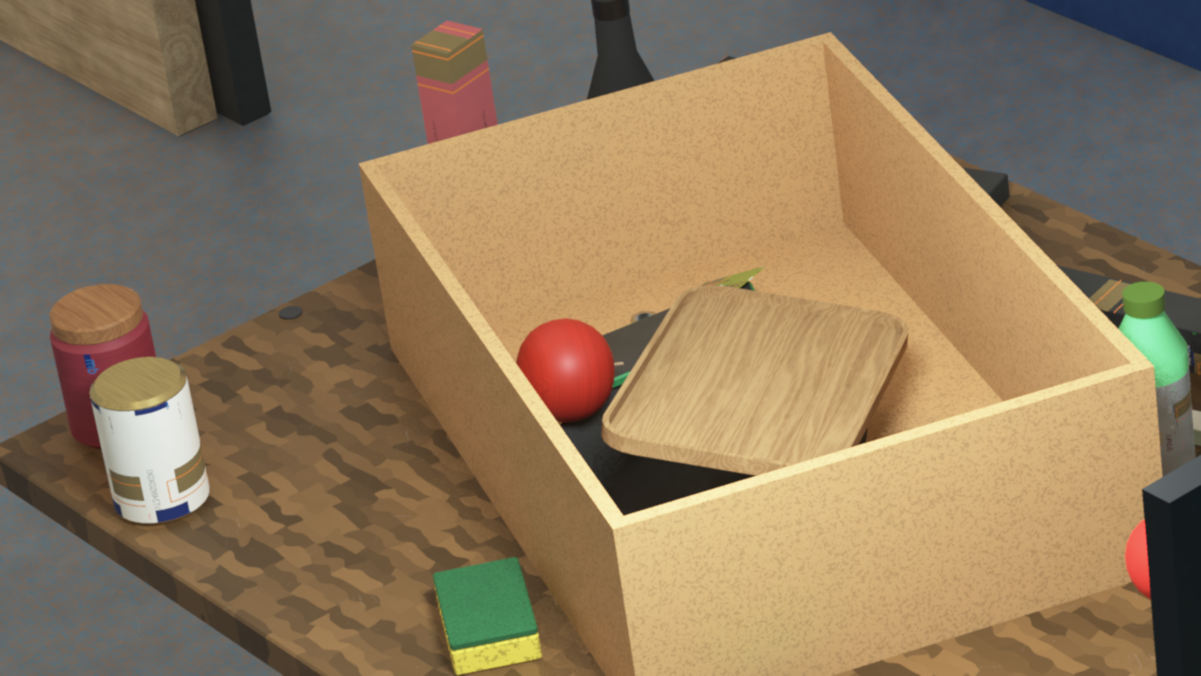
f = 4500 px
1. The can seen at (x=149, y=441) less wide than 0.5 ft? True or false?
true
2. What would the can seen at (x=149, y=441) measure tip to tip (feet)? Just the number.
0.4
